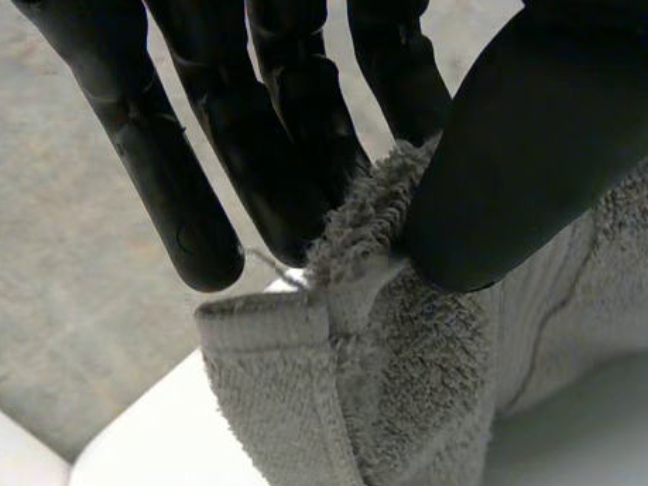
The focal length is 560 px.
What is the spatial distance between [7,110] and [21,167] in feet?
0.212

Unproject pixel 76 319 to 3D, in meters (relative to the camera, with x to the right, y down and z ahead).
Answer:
(-0.317, 0.100, 0.733)

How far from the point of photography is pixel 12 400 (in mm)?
722

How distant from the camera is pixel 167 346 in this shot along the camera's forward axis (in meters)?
0.772

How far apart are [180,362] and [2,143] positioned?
34.6 cm

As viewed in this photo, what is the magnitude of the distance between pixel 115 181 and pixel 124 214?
42 millimetres

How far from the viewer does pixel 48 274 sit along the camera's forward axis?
715 millimetres

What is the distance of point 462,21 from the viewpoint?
32.88 inches

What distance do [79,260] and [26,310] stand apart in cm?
8.8

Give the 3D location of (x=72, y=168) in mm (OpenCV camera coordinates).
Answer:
(-305, -90, 705)

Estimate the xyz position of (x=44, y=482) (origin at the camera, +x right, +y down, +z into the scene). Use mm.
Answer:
(-328, 283, 660)

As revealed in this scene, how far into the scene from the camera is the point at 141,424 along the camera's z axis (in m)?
0.678

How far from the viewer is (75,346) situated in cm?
73.7

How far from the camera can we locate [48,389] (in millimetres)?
734

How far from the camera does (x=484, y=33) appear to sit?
2.788ft

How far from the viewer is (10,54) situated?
2.190 feet
